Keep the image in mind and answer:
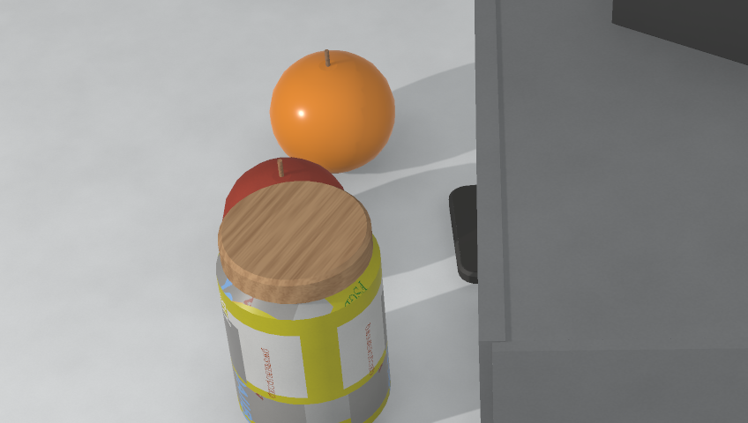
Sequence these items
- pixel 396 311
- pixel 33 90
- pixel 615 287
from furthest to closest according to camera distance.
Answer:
pixel 33 90
pixel 396 311
pixel 615 287

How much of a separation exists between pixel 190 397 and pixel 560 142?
0.35 meters

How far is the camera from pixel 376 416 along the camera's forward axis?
2.560 feet

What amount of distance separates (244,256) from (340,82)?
197 mm

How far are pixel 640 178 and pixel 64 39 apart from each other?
2.050 ft

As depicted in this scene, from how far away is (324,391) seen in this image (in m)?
0.75

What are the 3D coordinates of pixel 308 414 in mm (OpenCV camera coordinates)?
(-31, 95, 755)

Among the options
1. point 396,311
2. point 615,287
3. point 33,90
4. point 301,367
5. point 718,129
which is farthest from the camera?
point 33,90

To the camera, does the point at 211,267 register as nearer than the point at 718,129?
No

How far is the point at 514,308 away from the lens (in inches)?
18.00

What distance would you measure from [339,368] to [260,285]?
0.06m

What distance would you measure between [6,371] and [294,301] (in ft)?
0.65

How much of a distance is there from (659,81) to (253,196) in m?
0.27

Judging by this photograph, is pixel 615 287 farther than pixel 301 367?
No

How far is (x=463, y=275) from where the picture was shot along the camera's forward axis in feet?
2.80

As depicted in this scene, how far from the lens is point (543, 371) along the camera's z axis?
0.45 metres

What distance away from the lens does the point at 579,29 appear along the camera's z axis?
555 mm

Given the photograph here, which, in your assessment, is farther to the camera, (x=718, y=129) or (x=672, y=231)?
(x=718, y=129)

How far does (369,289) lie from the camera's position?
28.59 inches

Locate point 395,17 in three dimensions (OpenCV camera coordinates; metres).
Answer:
(0.014, -0.125, 1.040)

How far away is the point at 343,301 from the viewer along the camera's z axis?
717mm

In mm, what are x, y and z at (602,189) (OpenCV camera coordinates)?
(70, -7, 493)

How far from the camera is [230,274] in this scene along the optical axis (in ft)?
2.36
